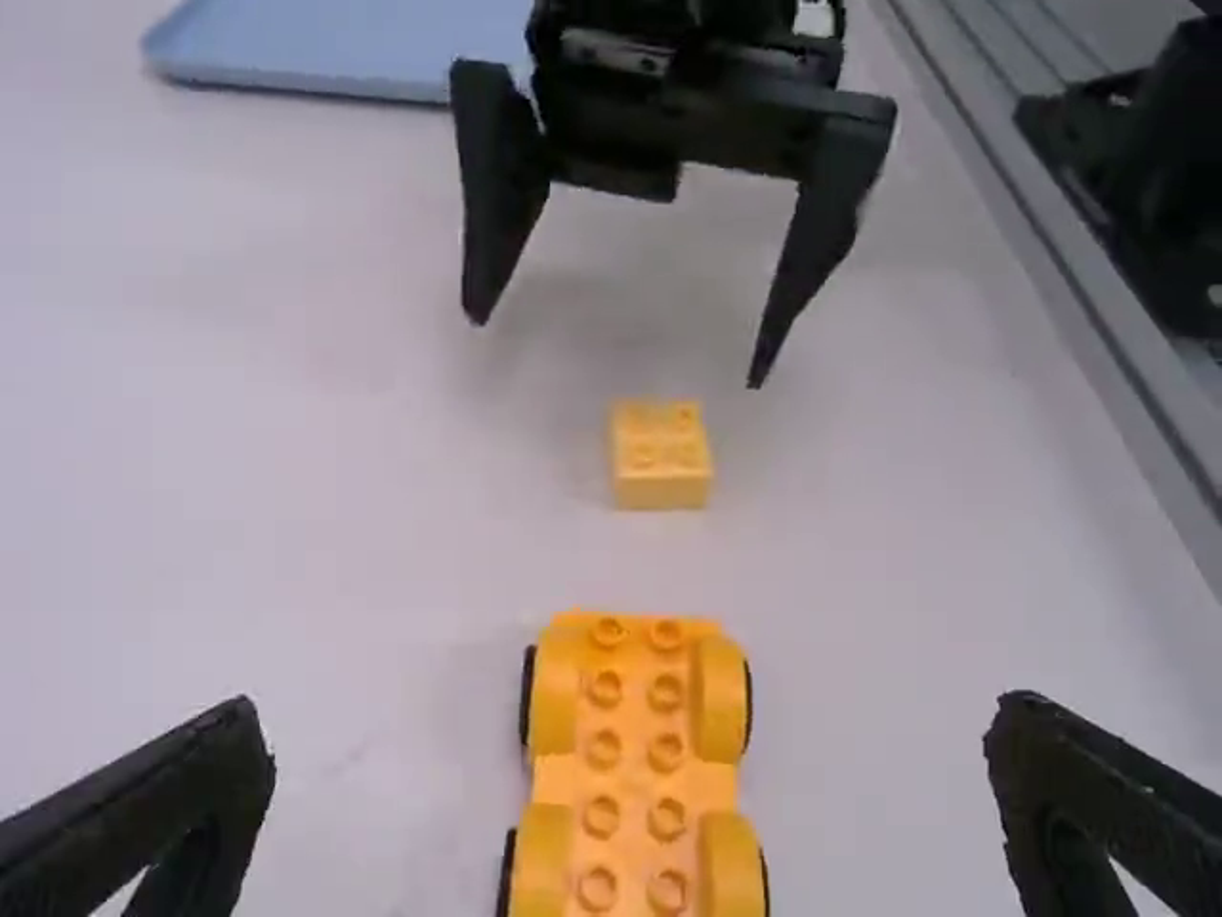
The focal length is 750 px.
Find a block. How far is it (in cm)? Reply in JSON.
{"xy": [663, 457], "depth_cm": 25.6}
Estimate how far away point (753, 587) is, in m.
0.249
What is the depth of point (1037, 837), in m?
0.084
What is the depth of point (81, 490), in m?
0.249
